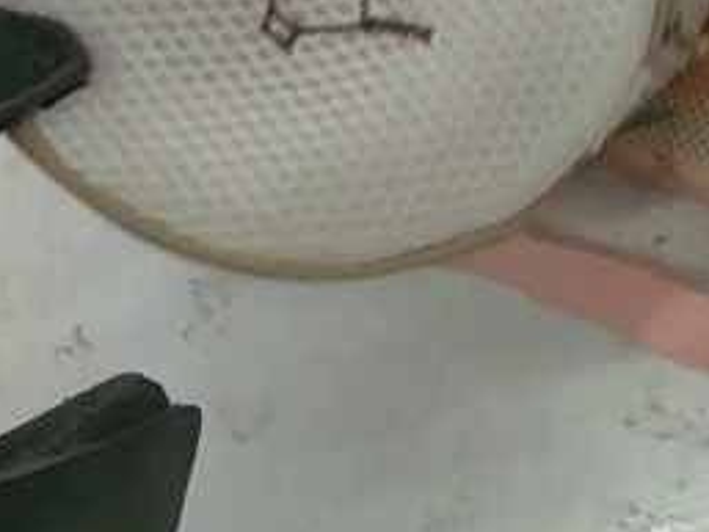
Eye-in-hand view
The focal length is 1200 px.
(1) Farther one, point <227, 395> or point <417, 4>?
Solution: Point <227, 395>.
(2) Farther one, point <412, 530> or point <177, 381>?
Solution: Point <177, 381>.
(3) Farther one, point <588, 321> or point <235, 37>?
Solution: Point <588, 321>.
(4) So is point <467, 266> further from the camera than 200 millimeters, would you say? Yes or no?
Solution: Yes.
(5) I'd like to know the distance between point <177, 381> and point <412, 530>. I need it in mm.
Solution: 115 millimeters.
